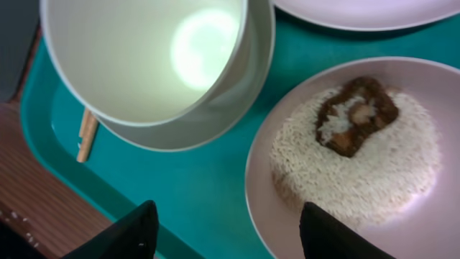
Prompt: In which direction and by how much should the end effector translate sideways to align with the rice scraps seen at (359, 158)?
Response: Right 3.2 in

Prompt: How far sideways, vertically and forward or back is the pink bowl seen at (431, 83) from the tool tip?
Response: Right 4.0 in, up 1.7 in and forward 1.7 in

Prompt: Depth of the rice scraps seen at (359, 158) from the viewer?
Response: Around 5.6 in

